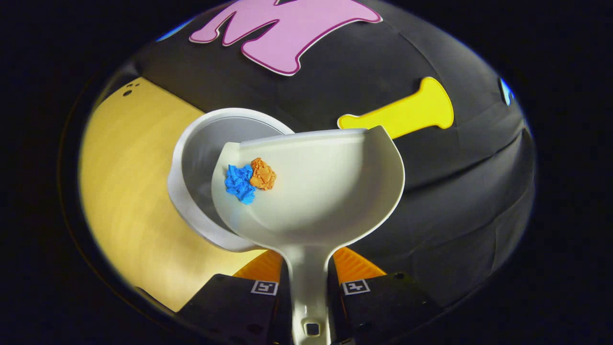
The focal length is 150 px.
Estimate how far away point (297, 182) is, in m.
0.176
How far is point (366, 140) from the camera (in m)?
0.181
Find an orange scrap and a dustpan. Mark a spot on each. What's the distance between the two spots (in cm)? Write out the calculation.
Orange scrap: at (263, 174), depth ≈ 17.6 cm
Dustpan: at (325, 191), depth ≈ 16.9 cm
Difference across the image ≈ 7.6 cm
Depth difference = 17.6 - 16.9 = 0.7 cm
Total distance = √(difference across the image² + depth difference²) = √(7.6² + 0.7²) = 7.6 cm
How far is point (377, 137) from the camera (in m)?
0.176
